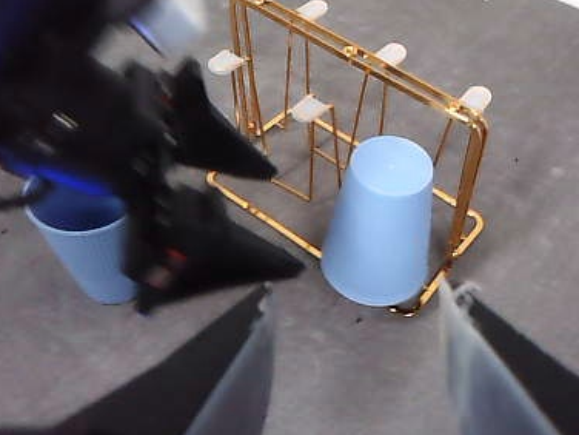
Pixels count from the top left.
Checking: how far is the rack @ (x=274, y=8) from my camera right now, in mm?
roughly 515mm
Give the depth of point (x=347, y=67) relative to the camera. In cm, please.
roughly 72.8cm
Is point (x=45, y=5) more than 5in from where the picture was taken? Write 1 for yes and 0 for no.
1
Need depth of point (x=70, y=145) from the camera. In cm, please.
roughly 32.7cm
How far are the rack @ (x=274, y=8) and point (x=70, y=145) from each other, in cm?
roughly 24.1cm
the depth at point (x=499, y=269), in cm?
roughly 57.5cm
